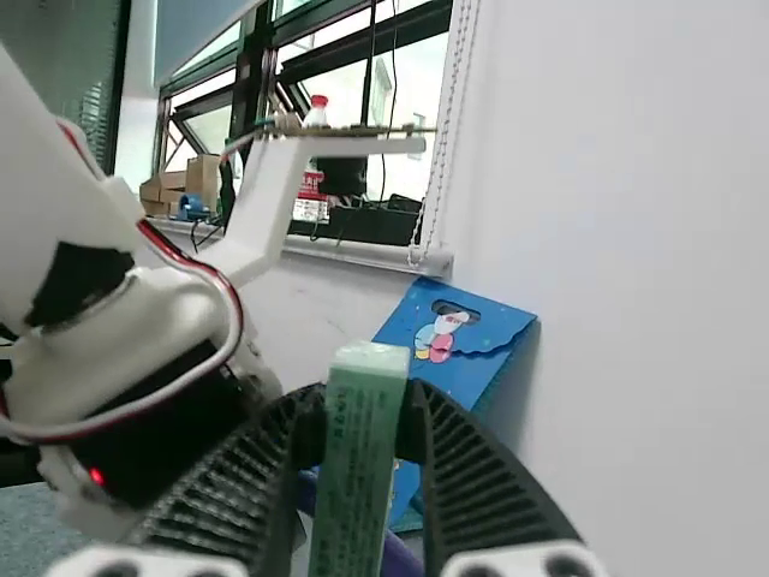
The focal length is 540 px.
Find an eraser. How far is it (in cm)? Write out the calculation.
Location: (358, 469)
Edge pixels: (323, 457), (393, 466)
Size in pixels = √((393 - 323)² + (466 - 457)²) = 71 px
Physical size ≈ 1.6 cm
Distance = focal length × physical size / size in pixels = 540 × 1.6 / 71 = 12.2 cm
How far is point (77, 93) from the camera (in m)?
2.415
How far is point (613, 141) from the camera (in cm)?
50.6
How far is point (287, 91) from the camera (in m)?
1.499
